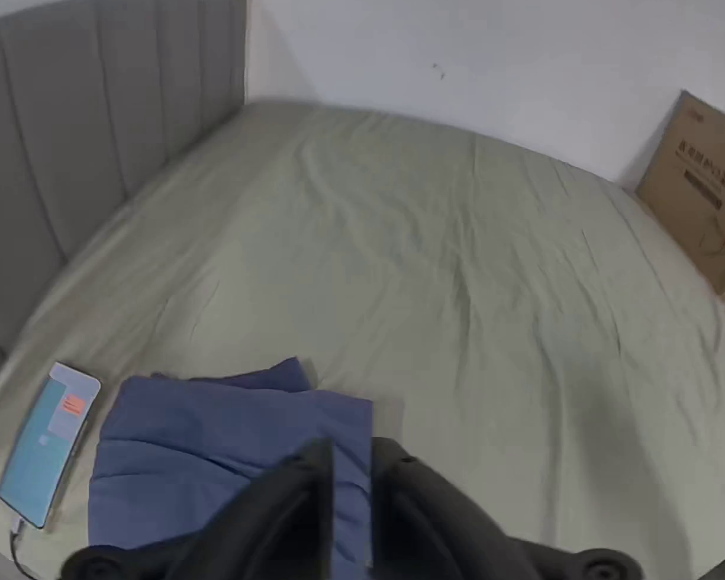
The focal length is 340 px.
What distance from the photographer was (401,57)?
84.9cm

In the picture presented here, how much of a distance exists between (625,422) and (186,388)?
49.3 cm

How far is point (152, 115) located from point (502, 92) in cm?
96.5

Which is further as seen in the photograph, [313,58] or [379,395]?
[313,58]

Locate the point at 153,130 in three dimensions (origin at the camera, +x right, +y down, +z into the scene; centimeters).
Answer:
(-38.1, -29.5, 49.5)

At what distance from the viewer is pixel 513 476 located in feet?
0.87

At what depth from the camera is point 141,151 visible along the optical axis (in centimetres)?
48.0

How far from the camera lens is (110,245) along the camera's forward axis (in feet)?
1.32

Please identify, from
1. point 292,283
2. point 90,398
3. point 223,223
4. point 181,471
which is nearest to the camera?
point 181,471

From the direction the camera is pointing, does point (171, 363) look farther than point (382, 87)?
No

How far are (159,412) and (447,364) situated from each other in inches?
11.30

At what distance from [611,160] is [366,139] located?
0.95 meters

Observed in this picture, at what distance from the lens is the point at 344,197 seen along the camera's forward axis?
0.55 meters

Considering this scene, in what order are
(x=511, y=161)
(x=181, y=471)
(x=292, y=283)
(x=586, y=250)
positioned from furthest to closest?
(x=511, y=161) > (x=586, y=250) > (x=292, y=283) > (x=181, y=471)

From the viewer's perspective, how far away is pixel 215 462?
22.7 cm

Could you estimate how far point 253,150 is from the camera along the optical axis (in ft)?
2.14

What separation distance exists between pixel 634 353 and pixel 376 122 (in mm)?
831

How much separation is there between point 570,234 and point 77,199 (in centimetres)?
87.5

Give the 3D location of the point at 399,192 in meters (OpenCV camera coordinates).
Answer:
(0.067, -0.179, 0.596)

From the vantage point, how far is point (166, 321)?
33.3cm

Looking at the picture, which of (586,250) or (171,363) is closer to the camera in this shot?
(171,363)

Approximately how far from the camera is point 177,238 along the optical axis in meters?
0.43

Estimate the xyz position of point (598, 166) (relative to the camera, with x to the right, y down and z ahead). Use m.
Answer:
(0.879, -0.462, 1.001)
